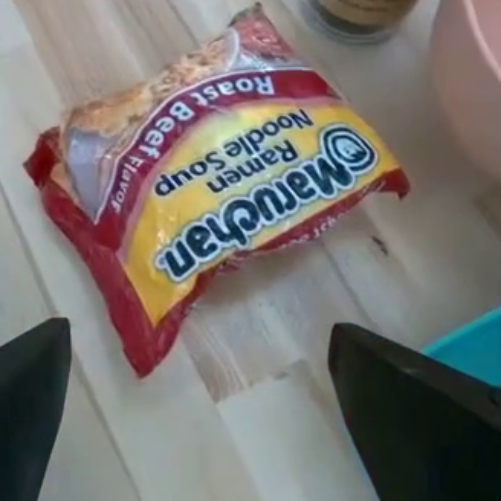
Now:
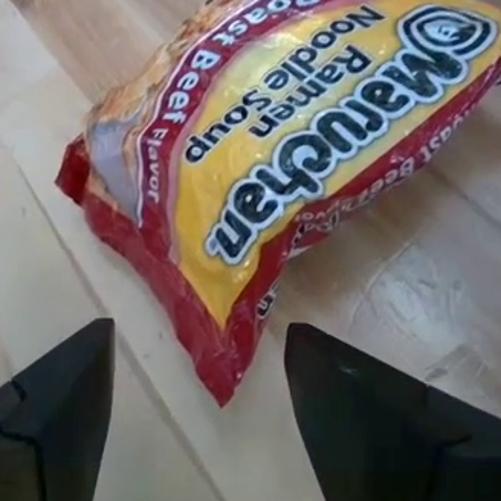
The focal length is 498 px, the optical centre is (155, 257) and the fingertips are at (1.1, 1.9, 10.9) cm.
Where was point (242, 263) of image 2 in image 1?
[183, 282]
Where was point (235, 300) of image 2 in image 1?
[172, 306]
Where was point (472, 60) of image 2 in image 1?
[359, 176]
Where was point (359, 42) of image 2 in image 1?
[293, 138]
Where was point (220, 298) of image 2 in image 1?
[158, 302]
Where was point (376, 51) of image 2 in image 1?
[303, 149]
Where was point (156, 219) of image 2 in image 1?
[112, 223]
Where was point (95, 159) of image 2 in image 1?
[68, 159]
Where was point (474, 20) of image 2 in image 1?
[366, 147]
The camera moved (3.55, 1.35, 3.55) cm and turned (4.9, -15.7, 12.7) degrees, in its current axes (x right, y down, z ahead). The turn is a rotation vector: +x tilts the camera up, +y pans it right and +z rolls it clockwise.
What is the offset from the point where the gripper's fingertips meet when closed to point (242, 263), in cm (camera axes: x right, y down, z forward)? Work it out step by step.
Same point in image 1: (183, 282)
Lens distortion: small
With the camera's turn undone = (183, 282) rotated by (-4.9, 15.7, -12.7) degrees = (336, 305)
Parallax in x = 336 - 242 = 94 px
Pixels from centre = 336 - 155 = 181 px
Depth = (focal length · move right - pixels from centre · move ahead) / parallax = (498 · 3.55 - 181 · 3.55) / 94 = (1767.9 - 642.55) / 94 = 1125.35 / 94 = 12.0 cm
Right of the camera = (x - centre x) · depth / focal length = (242 - 155) · 12.0 / 498 = 2.1 cm
Down from the camera = (y - centre y) · depth / focal length = (263 - 257) · 12.0 / 498 = 0.1 cm
From the fingertips = (right, down, depth) - fingertips = (2.1, 0.1, 12.0) - (1.1, 1.9, 10.9) = (1.0, -1.8, 1.1) cm
Between the fingers? no
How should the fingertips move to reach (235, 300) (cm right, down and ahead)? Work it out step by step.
Same point in image 1: (172, 306)
Lens distortion: small
With the camera's turn undone = (172, 306) rotated by (-4.9, 15.7, -12.7) degrees = (330, 332)
Parallax in x = 330 - 235 = 95 px
Pixels from centre = 330 - 155 = 175 px
Depth = (focal length · move right - pixels from centre · move ahead) / parallax = (498 · 3.55 - 175 · 3.55) / 95 = (1767.9 - 621.25) / 95 = 1146.65 / 95 = 12.1 cm
Right of the camera = (x - centre x) · depth / focal length = (235 - 155) · 12.1 / 498 = 1.9 cm
Down from the camera = (y - centre y) · depth / focal length = (300 - 257) · 12.1 / 498 = 1.0 cm
From the fingertips = (right, down, depth) - fingertips = (1.9, 1.0, 12.1) - (1.1, 1.9, 10.9) = (0.8, -0.9, 1.2) cm
Between the fingers? maybe
